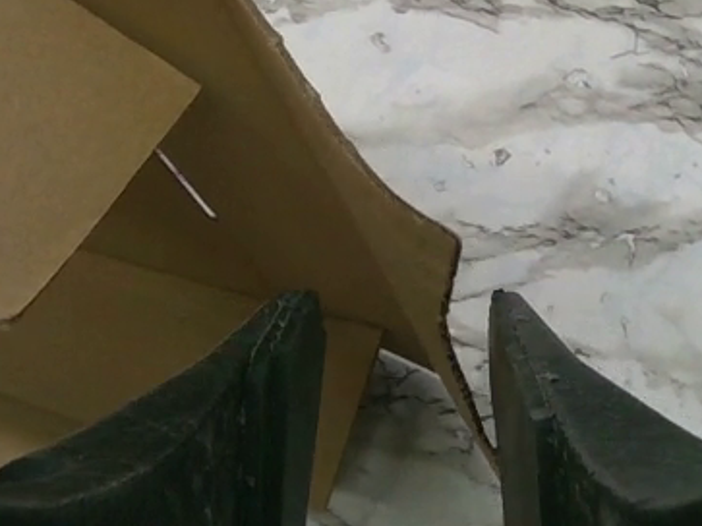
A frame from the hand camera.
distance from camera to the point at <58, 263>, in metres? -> That's 0.134 metres.
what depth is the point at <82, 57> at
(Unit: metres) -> That's 0.145 metres.
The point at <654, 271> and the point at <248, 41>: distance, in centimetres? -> Around 18.9 centimetres.
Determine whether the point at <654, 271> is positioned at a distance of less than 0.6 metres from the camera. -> Yes.
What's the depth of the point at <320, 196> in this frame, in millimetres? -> Looks like 181 millimetres.
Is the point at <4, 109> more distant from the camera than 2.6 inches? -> Yes.
